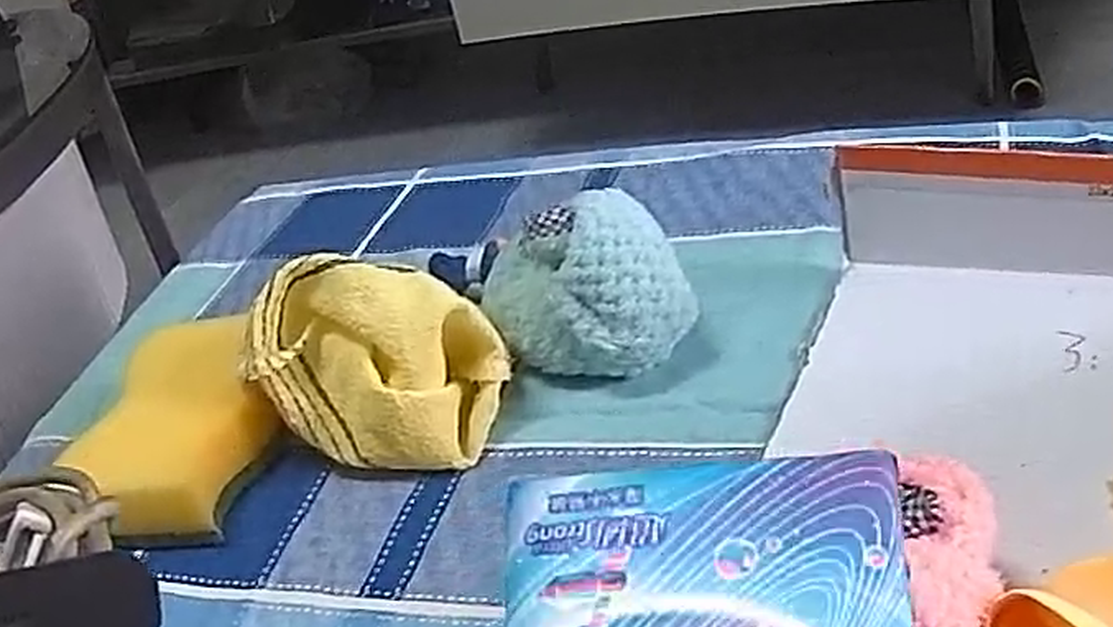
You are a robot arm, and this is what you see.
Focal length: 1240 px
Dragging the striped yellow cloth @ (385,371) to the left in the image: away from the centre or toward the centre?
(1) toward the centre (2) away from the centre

2

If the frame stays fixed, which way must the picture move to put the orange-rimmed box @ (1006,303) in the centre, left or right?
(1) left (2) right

1

